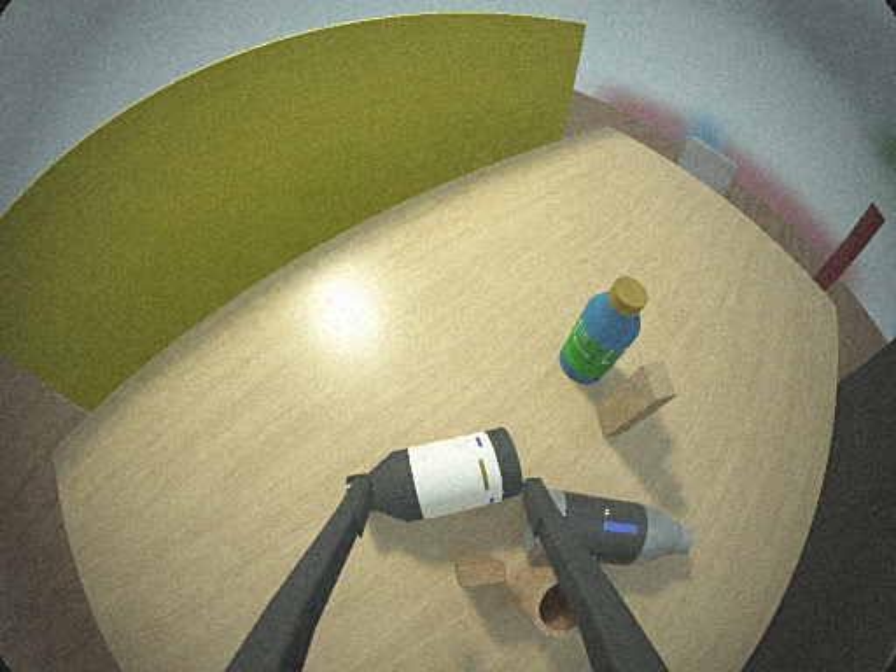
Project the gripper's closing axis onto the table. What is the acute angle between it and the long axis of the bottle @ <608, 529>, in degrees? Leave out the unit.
16
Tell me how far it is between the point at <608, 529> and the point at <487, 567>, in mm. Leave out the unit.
90
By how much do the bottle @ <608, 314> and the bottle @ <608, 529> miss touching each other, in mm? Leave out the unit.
109
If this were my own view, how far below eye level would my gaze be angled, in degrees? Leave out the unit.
58
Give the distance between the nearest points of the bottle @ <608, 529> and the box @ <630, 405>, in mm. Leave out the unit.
60
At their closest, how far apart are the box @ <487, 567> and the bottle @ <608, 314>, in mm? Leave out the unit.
176
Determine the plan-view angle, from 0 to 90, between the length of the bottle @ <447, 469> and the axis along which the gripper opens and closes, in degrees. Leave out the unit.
14
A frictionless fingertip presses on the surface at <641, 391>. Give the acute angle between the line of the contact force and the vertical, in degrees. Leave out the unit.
89
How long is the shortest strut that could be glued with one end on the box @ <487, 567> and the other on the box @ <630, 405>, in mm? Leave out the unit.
144
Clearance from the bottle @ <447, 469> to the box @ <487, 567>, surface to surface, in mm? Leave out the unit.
36
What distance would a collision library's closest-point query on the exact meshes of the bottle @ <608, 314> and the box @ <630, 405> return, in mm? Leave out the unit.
26
